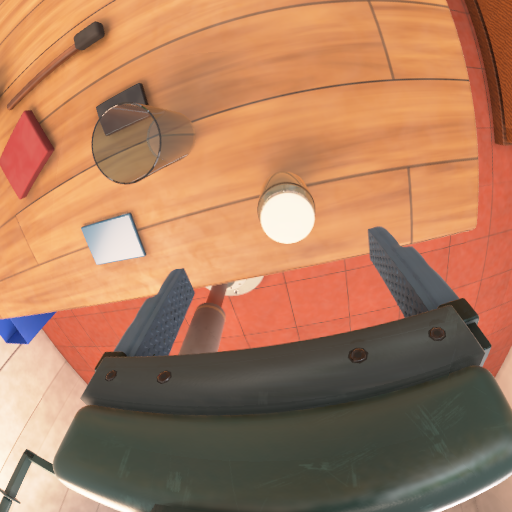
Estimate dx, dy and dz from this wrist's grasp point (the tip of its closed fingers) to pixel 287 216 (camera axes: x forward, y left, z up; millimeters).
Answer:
(111, -20, 45)

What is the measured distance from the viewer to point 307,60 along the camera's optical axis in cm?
27.3

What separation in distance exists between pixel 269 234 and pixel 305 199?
5.3 cm

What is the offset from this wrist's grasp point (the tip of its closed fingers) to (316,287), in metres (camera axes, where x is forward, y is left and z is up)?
(1.202, -0.309, -0.162)

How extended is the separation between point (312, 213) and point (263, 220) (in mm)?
51

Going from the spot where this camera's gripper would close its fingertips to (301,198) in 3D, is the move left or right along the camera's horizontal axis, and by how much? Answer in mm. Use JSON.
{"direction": "right", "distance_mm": 34}

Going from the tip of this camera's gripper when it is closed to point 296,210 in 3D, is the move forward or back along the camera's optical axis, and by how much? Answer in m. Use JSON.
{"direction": "forward", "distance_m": 0.108}

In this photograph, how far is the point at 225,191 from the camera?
14.43 inches

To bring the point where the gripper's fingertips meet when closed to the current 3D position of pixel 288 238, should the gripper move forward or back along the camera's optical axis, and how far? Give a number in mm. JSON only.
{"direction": "forward", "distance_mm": 122}

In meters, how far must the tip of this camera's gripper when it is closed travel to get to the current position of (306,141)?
0.242

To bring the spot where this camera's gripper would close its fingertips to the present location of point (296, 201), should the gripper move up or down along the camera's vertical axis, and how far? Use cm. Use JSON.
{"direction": "up", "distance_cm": 5.9}

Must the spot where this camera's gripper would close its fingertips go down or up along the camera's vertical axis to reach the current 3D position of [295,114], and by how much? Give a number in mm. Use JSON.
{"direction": "up", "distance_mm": 192}

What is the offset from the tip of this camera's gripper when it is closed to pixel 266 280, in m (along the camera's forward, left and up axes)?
(1.202, -0.043, -0.123)

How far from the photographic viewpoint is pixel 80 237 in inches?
16.48

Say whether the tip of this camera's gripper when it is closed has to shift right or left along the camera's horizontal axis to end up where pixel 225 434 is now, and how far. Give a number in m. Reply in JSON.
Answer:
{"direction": "left", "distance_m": 0.018}

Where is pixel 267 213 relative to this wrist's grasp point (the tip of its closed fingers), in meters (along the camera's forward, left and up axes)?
(0.111, 0.000, 0.048)

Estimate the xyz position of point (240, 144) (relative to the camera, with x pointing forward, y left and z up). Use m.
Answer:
(0.334, 0.021, 0.152)

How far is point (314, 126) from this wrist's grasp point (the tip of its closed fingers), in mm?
250

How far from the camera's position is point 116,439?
4.5 cm

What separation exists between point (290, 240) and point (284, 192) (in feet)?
0.170
